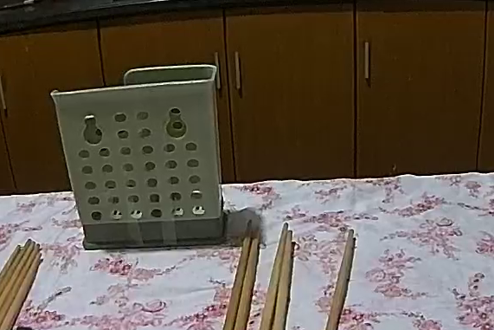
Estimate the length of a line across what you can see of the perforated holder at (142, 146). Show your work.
Physical span ~ 13.0 cm
Opposite edges: (66, 161), (218, 153)
Span in the image = sqrt((218 - 66)**2 + (161 - 153)**2) = 152 px
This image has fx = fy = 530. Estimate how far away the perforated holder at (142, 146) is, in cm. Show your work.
Depth = focal length * physical span / span in the image = 530 * 13.0 / 152 = 45.3 cm
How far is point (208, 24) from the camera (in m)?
1.498
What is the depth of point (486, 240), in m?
0.449
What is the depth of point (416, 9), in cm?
148.8
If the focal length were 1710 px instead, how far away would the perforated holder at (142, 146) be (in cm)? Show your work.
Depth = focal length * physical span / span in the image = 1710 * 13.0 / 152 = 146.2 cm
